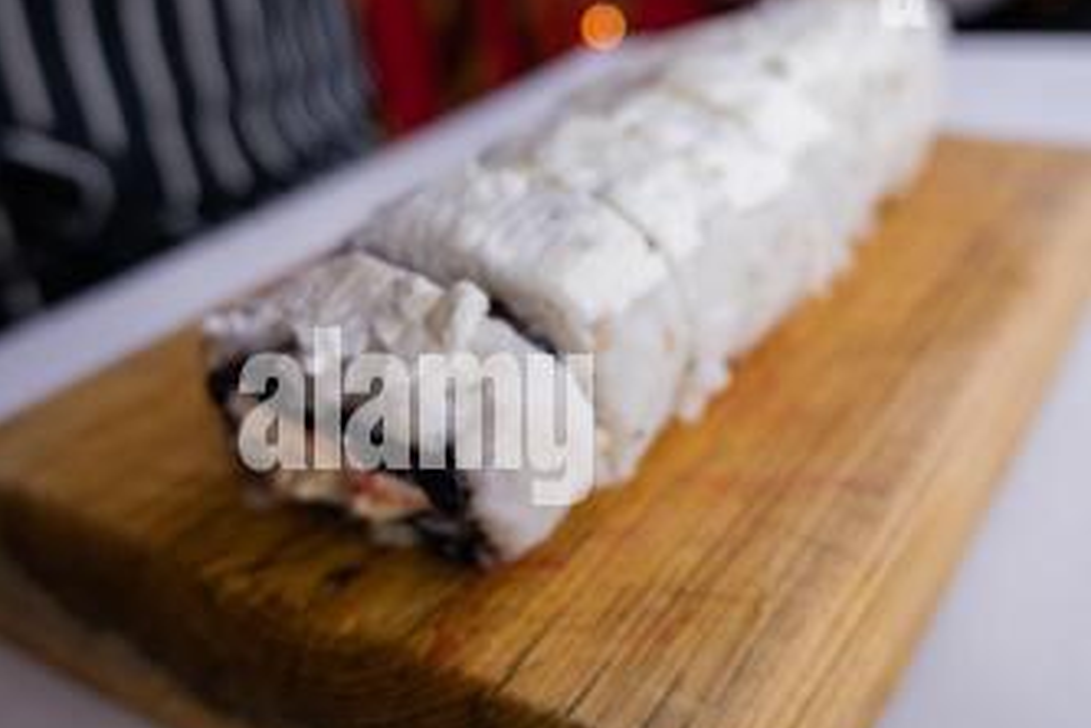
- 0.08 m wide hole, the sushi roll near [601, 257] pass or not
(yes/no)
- yes
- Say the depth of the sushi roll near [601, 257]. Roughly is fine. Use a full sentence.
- The range from the camera to the sushi roll near [601, 257] is 23 cm.
